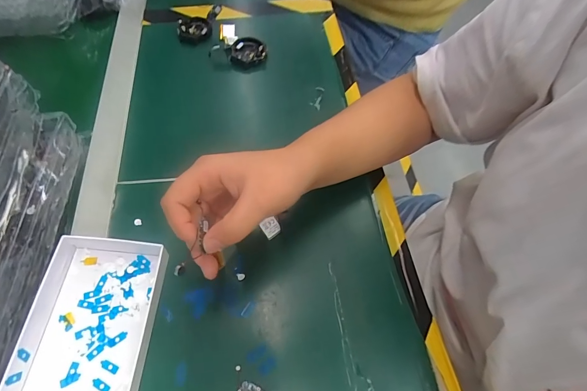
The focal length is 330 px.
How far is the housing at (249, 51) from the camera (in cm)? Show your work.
Edges: (227, 50), (267, 50)
Actual size ~ 5.5 cm
Size in pixels = 267 - 227 = 40 px
Depth = focal length * actual size / size in pixels = 330 * 5.5 / 40 = 45.4 cm
